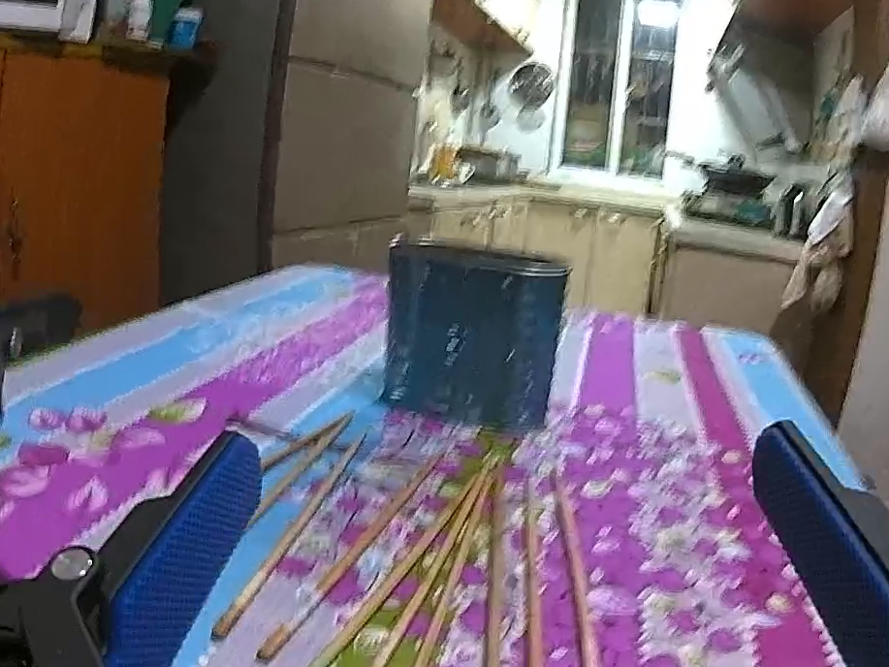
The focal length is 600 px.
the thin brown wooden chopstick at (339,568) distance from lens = 11 inches
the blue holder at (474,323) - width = 6 inches
